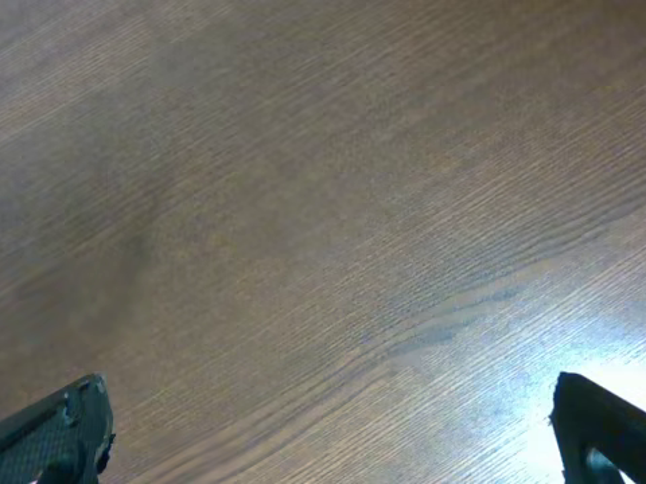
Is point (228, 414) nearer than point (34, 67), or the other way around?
point (228, 414)

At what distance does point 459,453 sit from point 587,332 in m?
0.114

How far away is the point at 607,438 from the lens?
7.5cm

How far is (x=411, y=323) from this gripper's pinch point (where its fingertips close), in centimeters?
19.9

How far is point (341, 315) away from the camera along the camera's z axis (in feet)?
0.933

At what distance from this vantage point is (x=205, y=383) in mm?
278

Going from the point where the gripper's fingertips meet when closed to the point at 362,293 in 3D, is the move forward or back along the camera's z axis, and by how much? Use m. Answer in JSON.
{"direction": "forward", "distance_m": 0.192}

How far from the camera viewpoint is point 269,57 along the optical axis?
31.2cm

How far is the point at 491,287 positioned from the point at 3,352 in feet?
1.056

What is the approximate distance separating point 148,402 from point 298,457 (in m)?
0.101

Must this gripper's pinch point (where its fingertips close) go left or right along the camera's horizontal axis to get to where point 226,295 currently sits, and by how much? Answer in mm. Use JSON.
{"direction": "left", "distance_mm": 62}

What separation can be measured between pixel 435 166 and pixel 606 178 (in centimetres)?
11.8

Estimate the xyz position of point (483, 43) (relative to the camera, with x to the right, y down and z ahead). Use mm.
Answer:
(116, -144, 315)

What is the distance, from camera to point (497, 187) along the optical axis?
298 millimetres

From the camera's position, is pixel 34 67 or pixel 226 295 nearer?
pixel 226 295

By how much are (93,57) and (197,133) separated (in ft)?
0.321

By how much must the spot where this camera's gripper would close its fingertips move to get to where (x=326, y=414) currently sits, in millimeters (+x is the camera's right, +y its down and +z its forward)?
(3, 75, 181)

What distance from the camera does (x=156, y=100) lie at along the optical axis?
30.6 cm

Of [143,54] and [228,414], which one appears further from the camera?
[143,54]

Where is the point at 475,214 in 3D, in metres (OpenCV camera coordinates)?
(0.103, -0.019, 0.295)

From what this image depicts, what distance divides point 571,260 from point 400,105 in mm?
156

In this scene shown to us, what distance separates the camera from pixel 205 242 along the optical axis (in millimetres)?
291

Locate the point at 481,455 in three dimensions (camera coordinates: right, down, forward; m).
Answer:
(0.099, 0.133, 0.272)

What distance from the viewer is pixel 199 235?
0.292 metres

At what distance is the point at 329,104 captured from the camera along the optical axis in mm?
307
